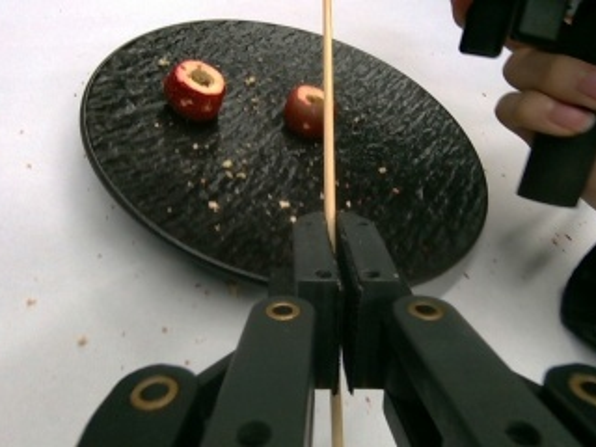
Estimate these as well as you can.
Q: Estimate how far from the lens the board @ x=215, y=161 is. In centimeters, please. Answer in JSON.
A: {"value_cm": 19.3}
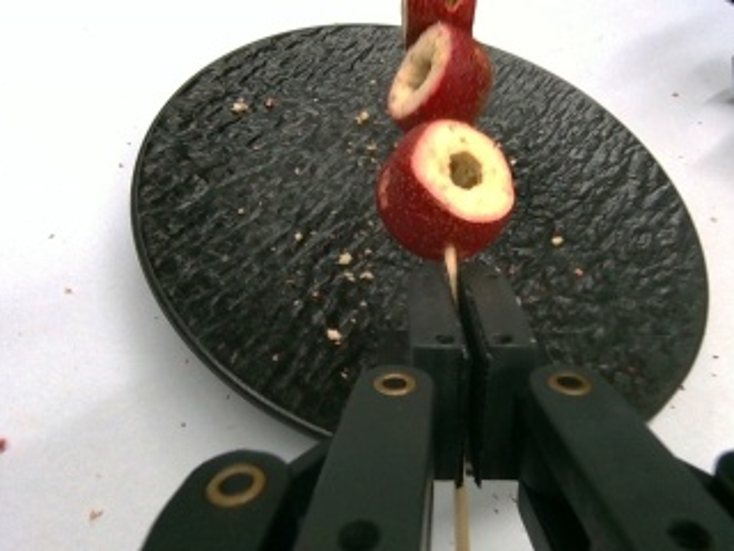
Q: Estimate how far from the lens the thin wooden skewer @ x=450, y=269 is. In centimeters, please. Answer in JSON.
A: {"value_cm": 10.3}
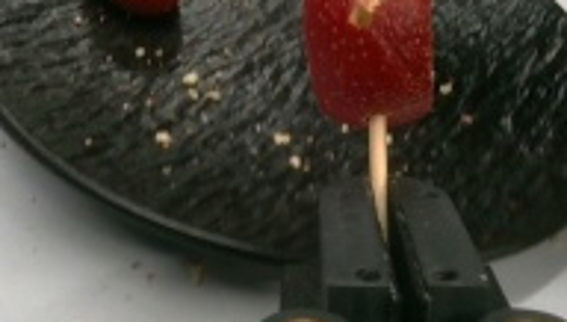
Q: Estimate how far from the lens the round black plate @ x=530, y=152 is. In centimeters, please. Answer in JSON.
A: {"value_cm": 19.1}
